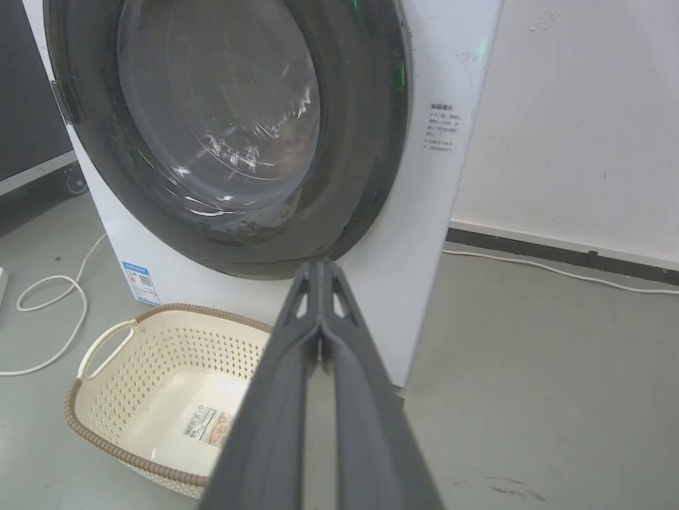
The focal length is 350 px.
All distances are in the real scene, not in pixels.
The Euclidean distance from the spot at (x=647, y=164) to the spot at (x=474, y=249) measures 42.1 centimetres.
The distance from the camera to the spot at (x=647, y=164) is 80.1 centimetres.
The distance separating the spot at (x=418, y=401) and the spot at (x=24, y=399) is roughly 73.7 centimetres.
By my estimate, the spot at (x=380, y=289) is 50.8 centimetres from the camera.
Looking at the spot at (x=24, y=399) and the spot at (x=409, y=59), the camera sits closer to the spot at (x=409, y=59).
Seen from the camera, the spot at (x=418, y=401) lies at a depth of 64.1 centimetres.
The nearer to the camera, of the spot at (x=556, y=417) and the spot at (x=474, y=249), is the spot at (x=556, y=417).
